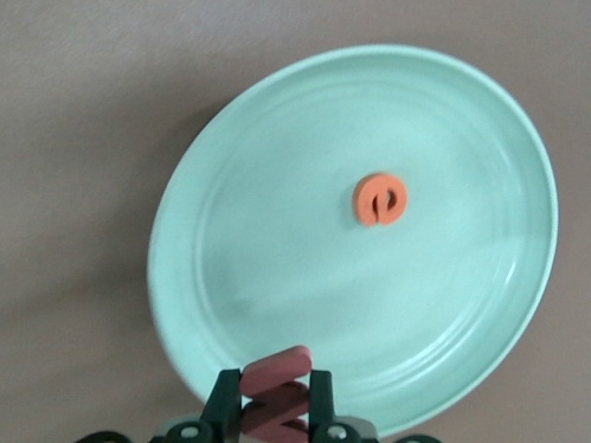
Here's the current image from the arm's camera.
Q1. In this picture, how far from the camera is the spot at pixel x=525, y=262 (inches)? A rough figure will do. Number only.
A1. 9

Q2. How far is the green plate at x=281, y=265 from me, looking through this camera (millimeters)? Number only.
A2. 226

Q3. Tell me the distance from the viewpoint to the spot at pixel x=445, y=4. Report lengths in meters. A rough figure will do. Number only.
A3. 0.21

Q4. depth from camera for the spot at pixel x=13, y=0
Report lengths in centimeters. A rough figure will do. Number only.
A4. 18

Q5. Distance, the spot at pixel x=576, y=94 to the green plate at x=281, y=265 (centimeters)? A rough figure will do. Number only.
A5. 18

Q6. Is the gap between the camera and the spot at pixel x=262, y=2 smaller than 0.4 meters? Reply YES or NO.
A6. YES.

